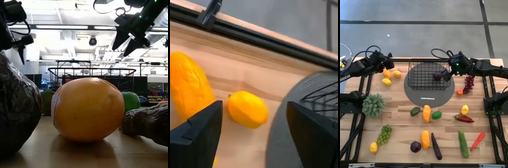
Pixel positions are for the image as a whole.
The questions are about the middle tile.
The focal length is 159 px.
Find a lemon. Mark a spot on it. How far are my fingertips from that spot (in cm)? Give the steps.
Where the fingertips would meet: at (257, 109), depth ≈ 11.0 cm
Lemon: at (248, 109), depth ≈ 22.5 cm
Forward = object depth - fingertip depth = 22.5 - 11.0 = 11.5 cm
Right of the fingertips ≈ -0.3 cm
Down from the fingertips ≈ 2.1 cm
Total distance = sqrt(forward^2 + right^2 + down^2) = sqrt(11.5^2 + (-0.3)^2 + 2.1^2) = 11.7 cm
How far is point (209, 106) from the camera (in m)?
0.094
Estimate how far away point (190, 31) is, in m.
0.260
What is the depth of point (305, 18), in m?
1.570
